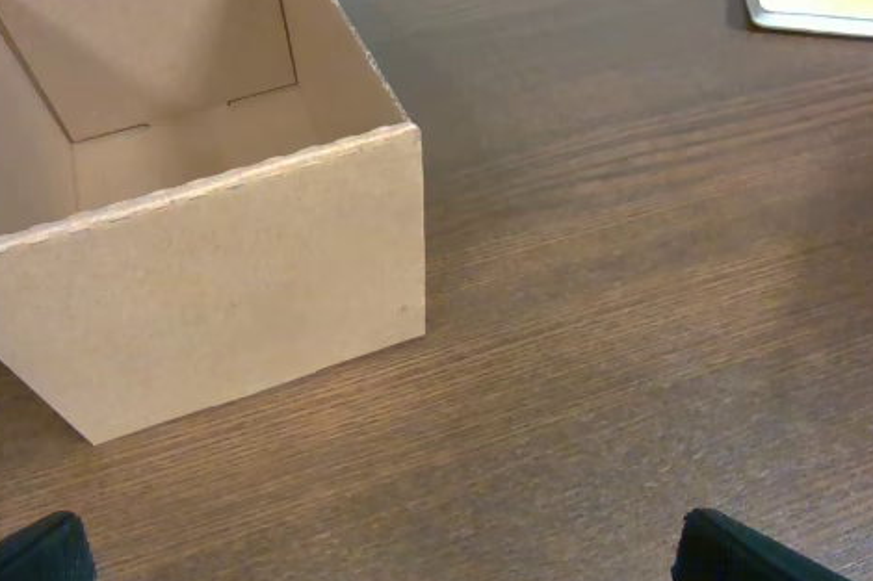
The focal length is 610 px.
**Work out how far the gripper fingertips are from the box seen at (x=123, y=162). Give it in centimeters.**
28.6

